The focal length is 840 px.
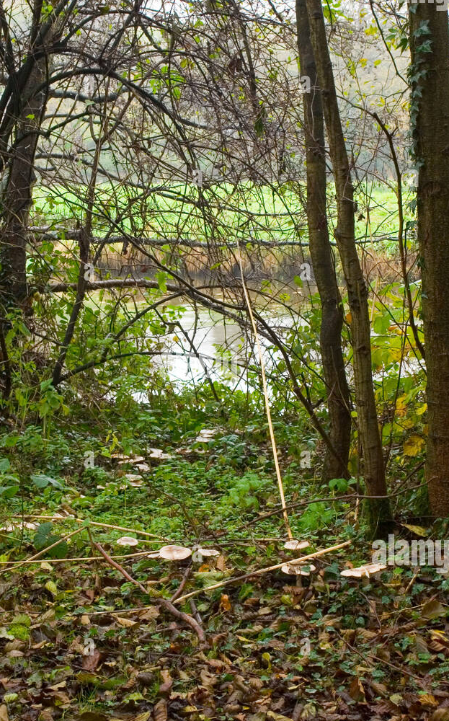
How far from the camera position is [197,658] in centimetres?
345

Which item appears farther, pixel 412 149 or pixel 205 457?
pixel 205 457

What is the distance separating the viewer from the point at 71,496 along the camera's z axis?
524 cm

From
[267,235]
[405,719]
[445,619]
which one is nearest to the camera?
[405,719]

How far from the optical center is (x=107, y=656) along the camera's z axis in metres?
3.46

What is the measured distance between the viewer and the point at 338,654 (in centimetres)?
340

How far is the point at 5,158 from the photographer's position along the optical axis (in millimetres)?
6166

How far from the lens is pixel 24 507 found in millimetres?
4986

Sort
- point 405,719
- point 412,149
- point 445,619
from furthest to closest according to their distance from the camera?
point 412,149, point 445,619, point 405,719

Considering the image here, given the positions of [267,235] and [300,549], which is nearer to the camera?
[300,549]

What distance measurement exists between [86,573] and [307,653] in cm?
134

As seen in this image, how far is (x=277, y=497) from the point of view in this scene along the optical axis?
518 cm

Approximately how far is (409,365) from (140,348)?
307cm

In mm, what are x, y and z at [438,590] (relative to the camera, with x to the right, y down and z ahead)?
(971, 1044, 3778)

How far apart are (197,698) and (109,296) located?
7.65 meters

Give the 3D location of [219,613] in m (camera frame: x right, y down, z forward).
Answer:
(-0.02, 1.17, 3.80)

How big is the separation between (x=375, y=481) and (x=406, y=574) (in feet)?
1.63

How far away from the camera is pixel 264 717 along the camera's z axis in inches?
120

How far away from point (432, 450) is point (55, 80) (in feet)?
12.8

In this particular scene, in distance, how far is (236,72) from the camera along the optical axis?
603 cm

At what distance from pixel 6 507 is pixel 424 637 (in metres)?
2.69

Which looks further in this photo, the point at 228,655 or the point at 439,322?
the point at 439,322

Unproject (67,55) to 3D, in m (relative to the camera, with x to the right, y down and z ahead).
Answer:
(-1.22, -2.37, 6.59)
